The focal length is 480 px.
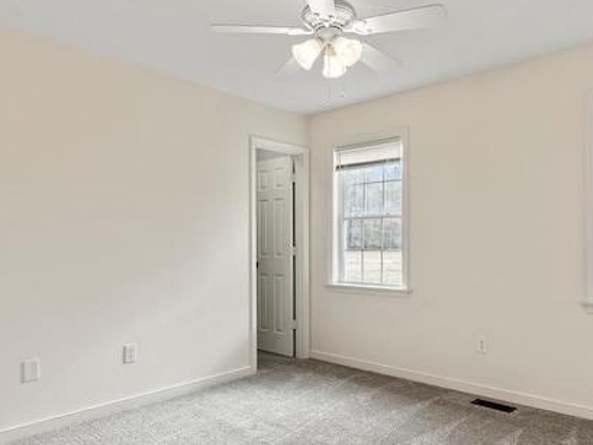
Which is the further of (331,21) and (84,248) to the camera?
(84,248)

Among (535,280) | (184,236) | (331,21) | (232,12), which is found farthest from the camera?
(184,236)

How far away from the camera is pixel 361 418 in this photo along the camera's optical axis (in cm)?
315

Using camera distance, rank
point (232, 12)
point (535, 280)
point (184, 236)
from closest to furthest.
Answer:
point (232, 12) < point (535, 280) < point (184, 236)

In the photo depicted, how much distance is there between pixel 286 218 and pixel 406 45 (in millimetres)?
2266

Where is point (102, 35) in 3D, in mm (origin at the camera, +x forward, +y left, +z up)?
(3095, 1197, 1160)

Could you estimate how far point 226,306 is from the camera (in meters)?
4.15

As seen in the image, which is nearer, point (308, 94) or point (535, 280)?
point (535, 280)

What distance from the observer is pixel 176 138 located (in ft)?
12.6

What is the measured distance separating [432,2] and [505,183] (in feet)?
4.89

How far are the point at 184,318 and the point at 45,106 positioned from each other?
1782mm

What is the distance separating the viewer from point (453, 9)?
2626 millimetres

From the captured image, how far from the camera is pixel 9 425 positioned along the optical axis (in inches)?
116

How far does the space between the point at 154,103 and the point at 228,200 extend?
0.97m

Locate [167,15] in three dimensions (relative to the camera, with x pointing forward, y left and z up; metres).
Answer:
(2.80, 0.72, 1.17)

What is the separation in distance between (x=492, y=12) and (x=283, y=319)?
11.3ft

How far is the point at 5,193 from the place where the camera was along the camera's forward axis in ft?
9.83

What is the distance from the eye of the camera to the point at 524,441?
2.69 m

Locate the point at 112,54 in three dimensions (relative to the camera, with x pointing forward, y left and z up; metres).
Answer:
(3.39, 1.25, 1.14)

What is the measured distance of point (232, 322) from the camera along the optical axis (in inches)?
165

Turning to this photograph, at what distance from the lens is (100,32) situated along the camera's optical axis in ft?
10.0

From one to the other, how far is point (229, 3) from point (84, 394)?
264cm
